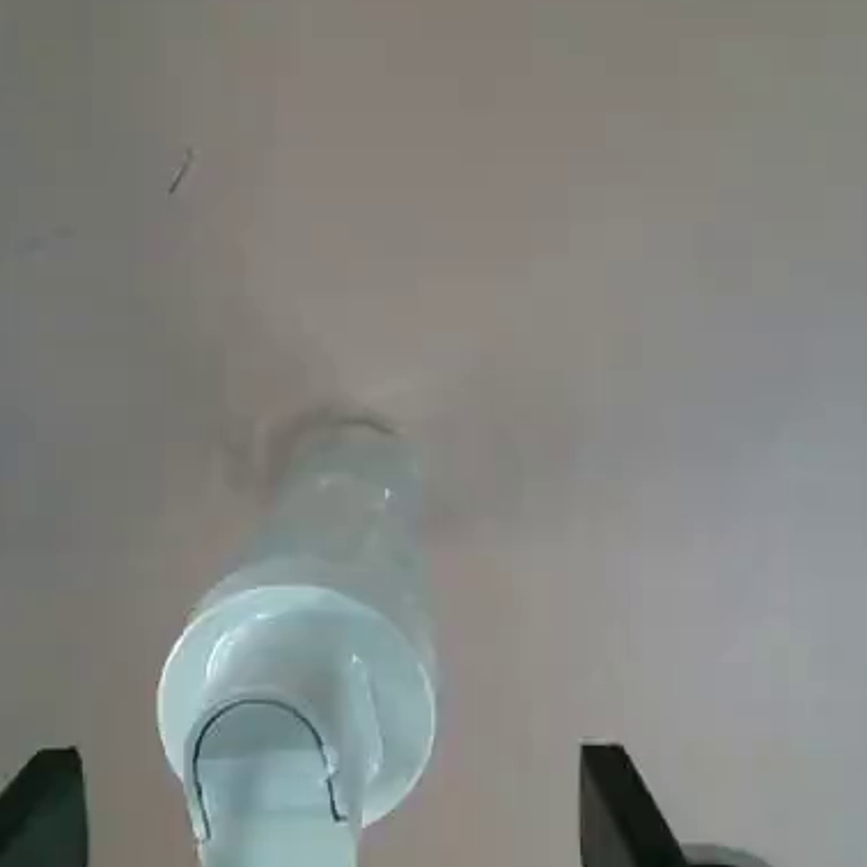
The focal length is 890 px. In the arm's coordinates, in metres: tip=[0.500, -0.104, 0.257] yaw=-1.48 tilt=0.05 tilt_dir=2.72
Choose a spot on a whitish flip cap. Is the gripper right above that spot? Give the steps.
Whitish flip cap: pixel (278, 755)
Going straight down, the gripper lands at: (342, 740)
Gap right in the picture ≈ -0.011 m
Gap up in the picture ≈ -0.001 m
Picture right, in the arm's axes = (cos(yaw), sin(yaw)) = (cos(-1.48), sin(-1.48)) = (0.091, -0.996)
Picture up, in the arm's axes = (-sin(yaw), cos(yaw)) = (0.996, 0.091)
Move = gap right × picture right + gap up × picture up = -0.011 × (0.091, -0.996) + (-0.001) × (0.996, 0.091) = (-0.002, 0.011) m
Goal = tip + move = (0.500, -0.104) + (-0.002, 0.011) = (0.498, -0.093) m
Distance to move = √((-0.002)² + 0.011²) = 0.011 m
Lined up (within 0.02 m)? 0.011 < 0.02, so yes
